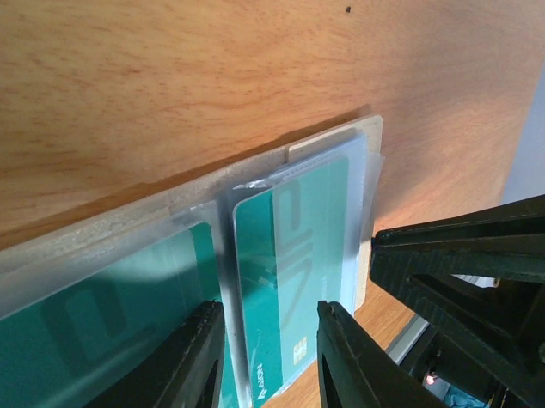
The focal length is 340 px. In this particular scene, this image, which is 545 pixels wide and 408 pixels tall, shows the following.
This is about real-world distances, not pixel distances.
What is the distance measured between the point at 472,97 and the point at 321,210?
0.208m

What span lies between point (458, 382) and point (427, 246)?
12.47 inches

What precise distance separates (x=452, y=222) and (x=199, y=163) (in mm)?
107

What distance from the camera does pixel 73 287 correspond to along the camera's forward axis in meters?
0.066

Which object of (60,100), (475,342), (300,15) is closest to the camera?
(60,100)

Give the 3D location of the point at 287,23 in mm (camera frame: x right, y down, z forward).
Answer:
(4, -52, 95)

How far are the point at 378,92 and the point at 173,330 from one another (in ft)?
0.405

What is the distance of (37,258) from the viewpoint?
0.206ft

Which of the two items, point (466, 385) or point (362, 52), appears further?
point (466, 385)

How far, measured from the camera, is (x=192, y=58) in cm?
7.7

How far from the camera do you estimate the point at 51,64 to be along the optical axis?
5.8 centimetres

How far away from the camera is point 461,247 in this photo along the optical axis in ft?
0.395

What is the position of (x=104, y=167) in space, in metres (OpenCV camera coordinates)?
(-0.035, -0.008, 0.070)

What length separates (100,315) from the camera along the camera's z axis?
72mm

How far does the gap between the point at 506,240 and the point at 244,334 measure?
0.312 ft

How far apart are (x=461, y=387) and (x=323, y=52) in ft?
1.277

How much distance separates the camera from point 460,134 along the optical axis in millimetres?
257

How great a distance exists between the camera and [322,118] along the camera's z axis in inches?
4.76

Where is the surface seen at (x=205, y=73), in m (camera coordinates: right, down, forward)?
(-0.016, -0.032, 0.081)

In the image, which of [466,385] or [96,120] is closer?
[96,120]

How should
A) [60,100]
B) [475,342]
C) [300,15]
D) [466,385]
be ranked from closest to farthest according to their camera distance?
1. [60,100]
2. [300,15]
3. [475,342]
4. [466,385]

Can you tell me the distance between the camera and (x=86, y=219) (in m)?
0.070

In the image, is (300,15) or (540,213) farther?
(540,213)
